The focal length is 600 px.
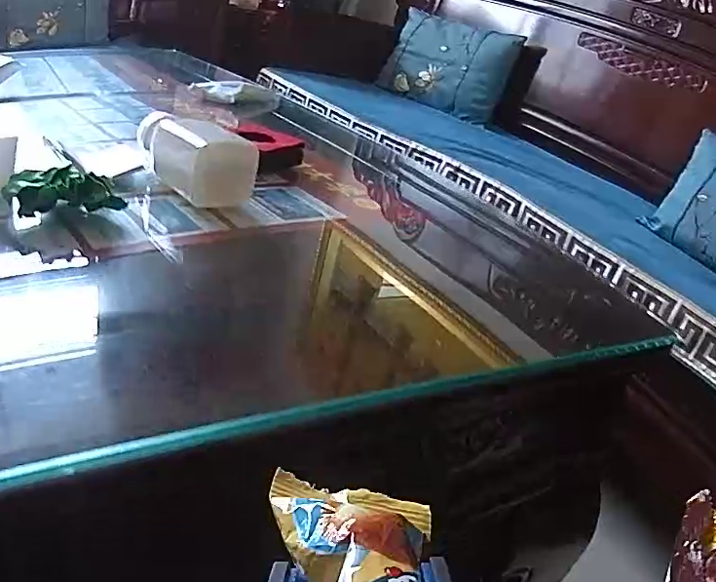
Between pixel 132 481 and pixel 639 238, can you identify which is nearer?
pixel 132 481

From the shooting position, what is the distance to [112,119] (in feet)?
2.114

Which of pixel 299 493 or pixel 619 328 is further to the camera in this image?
pixel 619 328

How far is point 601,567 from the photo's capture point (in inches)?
34.24

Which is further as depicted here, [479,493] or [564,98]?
[564,98]

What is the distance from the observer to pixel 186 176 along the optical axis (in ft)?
1.380

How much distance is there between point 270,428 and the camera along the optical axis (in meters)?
0.242

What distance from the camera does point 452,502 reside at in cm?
39.8

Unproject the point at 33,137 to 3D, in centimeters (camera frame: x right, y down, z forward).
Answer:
(-32.4, -17.3, 53.7)

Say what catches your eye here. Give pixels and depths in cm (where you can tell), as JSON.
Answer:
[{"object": "green wad", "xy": [63, 191], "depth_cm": 35.3}, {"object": "glossy glass table", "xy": [180, 425]}]

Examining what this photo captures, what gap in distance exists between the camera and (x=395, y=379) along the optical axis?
0.292 metres

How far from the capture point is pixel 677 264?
3.386 ft

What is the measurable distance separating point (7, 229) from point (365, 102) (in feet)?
4.633

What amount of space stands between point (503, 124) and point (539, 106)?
13.2 centimetres

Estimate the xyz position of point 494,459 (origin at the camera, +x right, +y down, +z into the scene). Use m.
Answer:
(0.095, 0.114, 0.395)

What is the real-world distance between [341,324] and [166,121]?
0.249 m

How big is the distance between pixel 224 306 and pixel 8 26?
216.5 cm

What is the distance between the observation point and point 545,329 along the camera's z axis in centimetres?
38.9
